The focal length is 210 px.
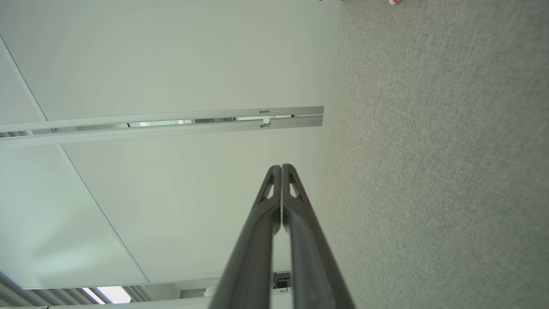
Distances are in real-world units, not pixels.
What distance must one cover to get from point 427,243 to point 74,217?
4.514 ft

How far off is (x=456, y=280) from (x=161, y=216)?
111.5 cm

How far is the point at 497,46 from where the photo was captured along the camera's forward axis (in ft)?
0.357

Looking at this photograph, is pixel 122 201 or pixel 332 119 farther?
pixel 122 201

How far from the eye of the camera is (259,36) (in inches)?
25.33

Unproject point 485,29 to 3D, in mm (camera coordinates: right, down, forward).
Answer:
(121, -71, 114)

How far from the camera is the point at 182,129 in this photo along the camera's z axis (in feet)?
2.568

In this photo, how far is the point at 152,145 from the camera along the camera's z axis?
0.812 m

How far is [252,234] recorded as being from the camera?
0.068m

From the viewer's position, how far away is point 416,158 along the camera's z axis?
17.3cm

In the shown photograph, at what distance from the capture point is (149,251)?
1133 mm

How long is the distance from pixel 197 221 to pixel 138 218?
0.280 metres

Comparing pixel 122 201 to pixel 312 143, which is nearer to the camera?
pixel 312 143

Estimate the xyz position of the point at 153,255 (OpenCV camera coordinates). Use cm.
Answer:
(-66.6, 56.9, 115.4)

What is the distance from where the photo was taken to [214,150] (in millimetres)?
839

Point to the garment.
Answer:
(392, 2)

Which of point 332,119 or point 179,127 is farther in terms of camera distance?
point 179,127

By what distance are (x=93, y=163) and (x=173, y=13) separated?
0.669 meters
